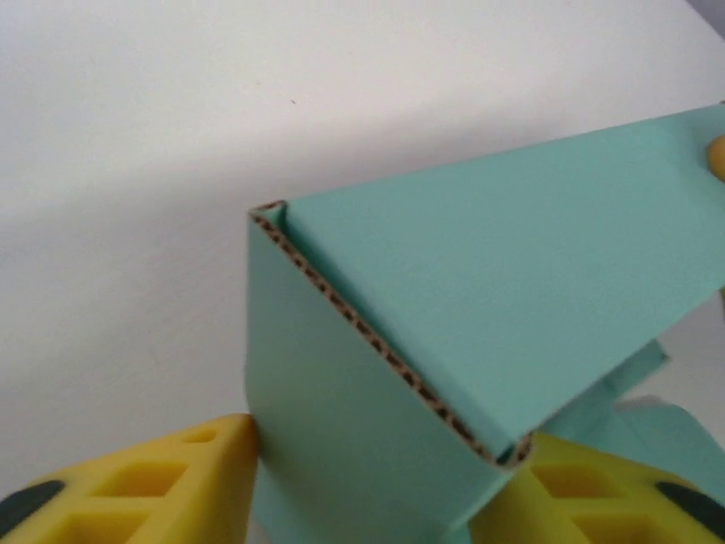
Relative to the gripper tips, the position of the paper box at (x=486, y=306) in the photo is higher.
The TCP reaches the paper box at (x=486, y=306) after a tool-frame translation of 15 mm to the right, 42 mm up and 18 mm back.
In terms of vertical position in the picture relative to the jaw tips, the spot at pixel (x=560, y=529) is further down.
